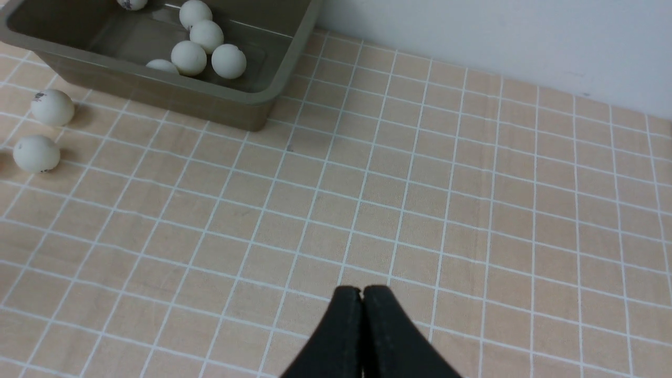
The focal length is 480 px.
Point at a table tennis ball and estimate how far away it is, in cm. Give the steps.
Position in the image: (52, 106)
Endpoints: (48, 124), (57, 89)
Size in pixels = sqrt((57 - 48)**2 + (124 - 89)**2) = 36 px
Physical size ~ 3.8 cm
Distance = focal length * physical size / size in pixels = 480 * 3.8 / 36 = 50.7 cm
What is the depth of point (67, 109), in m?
0.513
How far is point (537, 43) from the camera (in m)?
0.584
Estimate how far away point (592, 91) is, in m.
0.620
